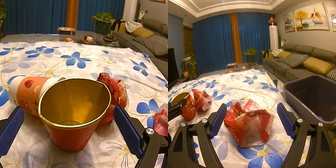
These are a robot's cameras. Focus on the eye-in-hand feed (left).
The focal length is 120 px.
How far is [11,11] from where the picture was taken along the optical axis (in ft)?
7.366

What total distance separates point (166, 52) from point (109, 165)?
1869 mm

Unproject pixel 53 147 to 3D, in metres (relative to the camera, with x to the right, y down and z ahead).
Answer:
(-0.039, 0.088, 0.146)

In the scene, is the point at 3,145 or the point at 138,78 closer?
the point at 3,145

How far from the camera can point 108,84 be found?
0.162 metres

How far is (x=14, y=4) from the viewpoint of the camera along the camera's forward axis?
2165mm

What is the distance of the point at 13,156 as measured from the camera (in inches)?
4.65

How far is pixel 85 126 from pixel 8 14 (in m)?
3.405

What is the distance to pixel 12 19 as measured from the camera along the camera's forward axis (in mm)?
2377

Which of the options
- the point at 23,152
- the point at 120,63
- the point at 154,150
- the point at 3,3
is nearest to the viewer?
the point at 154,150

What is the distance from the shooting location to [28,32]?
2.690 meters

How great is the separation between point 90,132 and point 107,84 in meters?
0.071

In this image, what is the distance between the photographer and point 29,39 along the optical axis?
7.790 ft

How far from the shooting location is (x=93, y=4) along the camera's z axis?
260.4 centimetres

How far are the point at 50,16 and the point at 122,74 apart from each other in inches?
115.78

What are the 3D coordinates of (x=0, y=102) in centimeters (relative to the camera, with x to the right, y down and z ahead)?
(-15.3, 3.9, 18.4)

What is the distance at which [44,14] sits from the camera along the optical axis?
2533mm

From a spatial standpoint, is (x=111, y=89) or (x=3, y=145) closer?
(x=3, y=145)

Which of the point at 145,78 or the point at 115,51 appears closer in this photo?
the point at 145,78

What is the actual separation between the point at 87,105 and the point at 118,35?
92.85 inches

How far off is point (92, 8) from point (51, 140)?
3.227 m

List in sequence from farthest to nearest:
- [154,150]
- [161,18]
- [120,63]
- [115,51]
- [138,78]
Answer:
[161,18], [115,51], [120,63], [138,78], [154,150]

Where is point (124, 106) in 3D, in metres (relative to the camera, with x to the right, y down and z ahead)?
(0.060, 0.033, 0.166)
